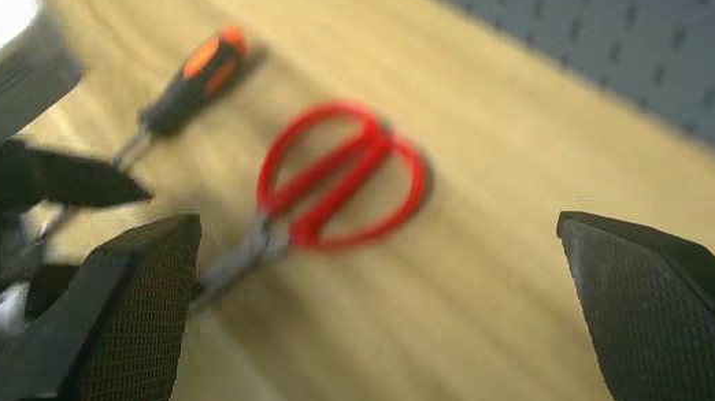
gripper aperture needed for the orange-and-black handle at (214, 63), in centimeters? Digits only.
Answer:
2.7
